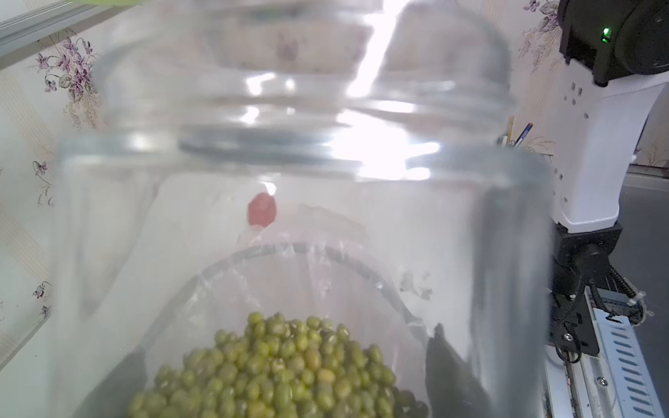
<question>Give me the depth of the spot at pixel [534, 16].</question>
<answer>It's roughly 61.9 centimeters from the lens.</answer>
<question>Length of the straight line joining the spot at pixel [578, 6] and the spot at pixel [546, 41]?</question>
<answer>Straight line: 40.4 centimeters.</answer>
<question>Which sits in front relative to the camera, the spot at pixel [39, 142] or the spot at pixel [578, 6]?</question>
<answer>The closer one is the spot at pixel [578, 6].</answer>
